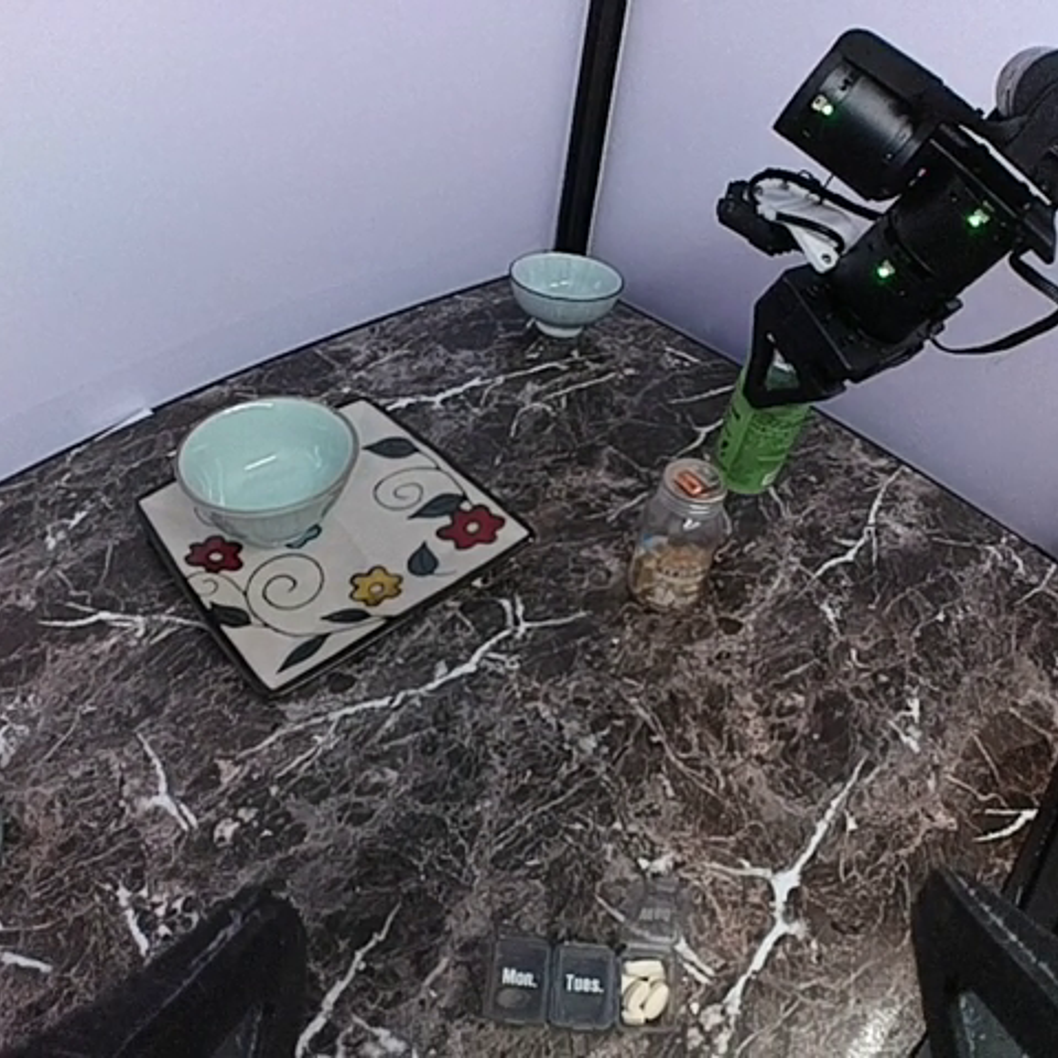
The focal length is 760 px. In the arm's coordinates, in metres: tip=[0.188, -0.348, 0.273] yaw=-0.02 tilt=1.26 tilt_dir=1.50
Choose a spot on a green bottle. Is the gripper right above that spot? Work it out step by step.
Green bottle: pixel (757, 439)
Where the gripper would land: below the image
Error right in the image ≈ 0.126 m
Error up in the image ≈ 0.363 m
Image right, in the arm's axes = (cos(yaw), sin(yaw)) = (cos(-0.02), sin(-0.02)) = (1.000, -0.020)
Image up, in the arm's axes = (-sin(yaw), cos(yaw)) = (0.020, 1.000)
Move = error right × image right + error up × image up = 0.126 × (1.000, -0.020) + 0.363 × (0.020, 1.000) = (0.133, 0.360) m
New position = tip + move = (0.188, -0.348) + (0.133, 0.360) = (0.321, 0.012) m
Distance to move = √(0.133² + 0.360²) = 0.384 m
Lined up (within 0.02 m)? 0.384 ≥ 0.02, so no
